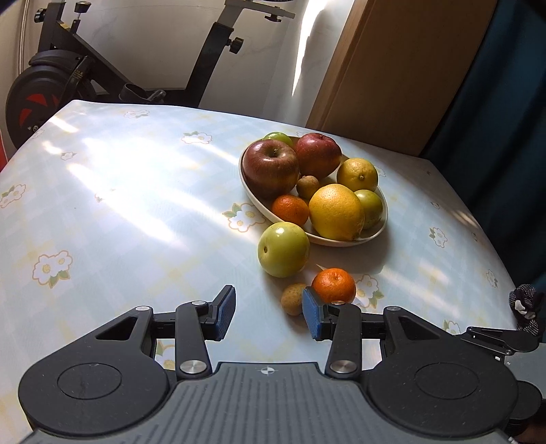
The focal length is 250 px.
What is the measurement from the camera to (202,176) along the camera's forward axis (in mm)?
283

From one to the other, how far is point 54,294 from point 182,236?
0.431 ft

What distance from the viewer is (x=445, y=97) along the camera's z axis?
429 millimetres

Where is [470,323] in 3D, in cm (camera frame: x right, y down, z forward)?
(26.0, 12.0, 23.6)

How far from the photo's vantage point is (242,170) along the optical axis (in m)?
0.27

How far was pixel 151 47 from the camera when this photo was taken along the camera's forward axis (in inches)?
30.01

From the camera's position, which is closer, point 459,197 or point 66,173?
point 66,173

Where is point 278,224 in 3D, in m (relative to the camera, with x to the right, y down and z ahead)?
(0.008, -0.005, 0.210)

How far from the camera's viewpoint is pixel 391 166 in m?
0.44

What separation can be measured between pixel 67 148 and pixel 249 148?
0.26 metres

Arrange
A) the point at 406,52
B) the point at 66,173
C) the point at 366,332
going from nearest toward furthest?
the point at 366,332, the point at 66,173, the point at 406,52

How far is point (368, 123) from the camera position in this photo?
0.48 meters

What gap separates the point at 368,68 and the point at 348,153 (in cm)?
18.5

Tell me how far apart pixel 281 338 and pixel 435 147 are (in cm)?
62.5

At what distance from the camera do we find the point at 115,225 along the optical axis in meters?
0.21

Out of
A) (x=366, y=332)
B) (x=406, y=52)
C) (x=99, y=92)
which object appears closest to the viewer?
(x=366, y=332)

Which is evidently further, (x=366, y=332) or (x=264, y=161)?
(x=264, y=161)

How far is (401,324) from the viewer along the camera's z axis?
8.2 cm

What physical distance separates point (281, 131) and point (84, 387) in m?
0.43

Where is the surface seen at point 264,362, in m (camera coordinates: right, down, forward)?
(-0.003, 0.096, 0.169)

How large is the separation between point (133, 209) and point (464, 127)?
2.293 feet

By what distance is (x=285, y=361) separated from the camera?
0.17 meters
